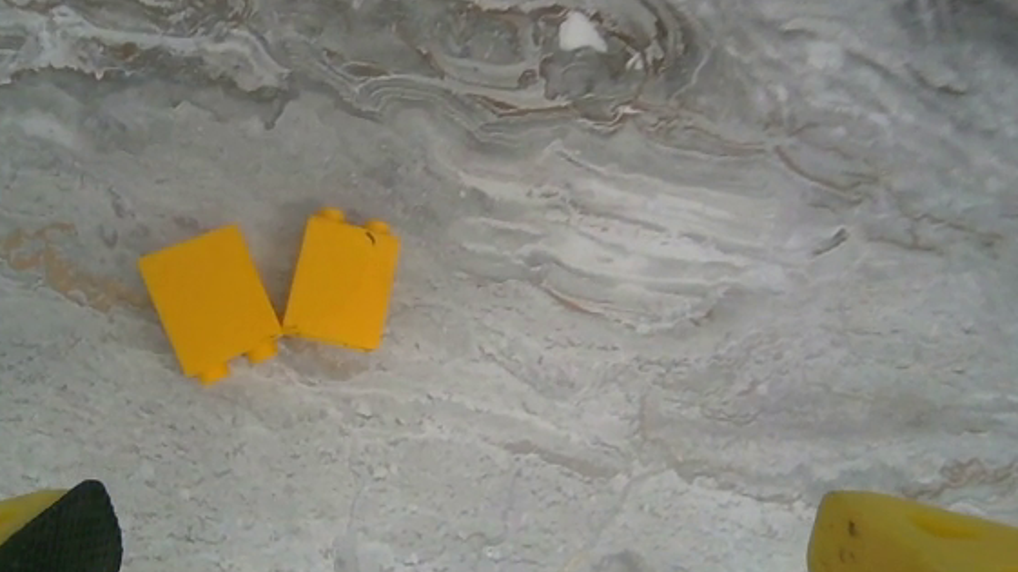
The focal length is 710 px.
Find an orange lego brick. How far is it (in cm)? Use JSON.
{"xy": [205, 287], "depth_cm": 21.6}
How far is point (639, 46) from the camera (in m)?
0.30
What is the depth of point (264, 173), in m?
0.24
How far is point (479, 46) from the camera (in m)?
0.28
